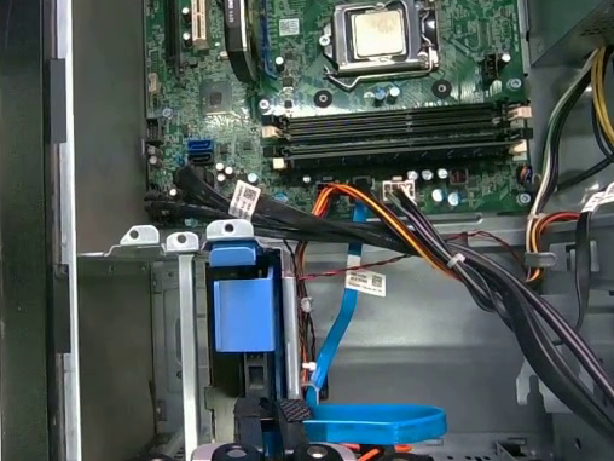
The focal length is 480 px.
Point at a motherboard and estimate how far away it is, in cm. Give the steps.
Pixel: (311, 64)
Endpoints: (148, 77), (525, 77)
Apparent size = 525 − 148 = 377 px
Actual size ≈ 24.6 cm
Distance = focal length × actual size / apparent size = 480 × 24.6 / 377 = 31.3 cm
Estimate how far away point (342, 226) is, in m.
0.253
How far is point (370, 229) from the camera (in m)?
0.260
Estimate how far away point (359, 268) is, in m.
0.266
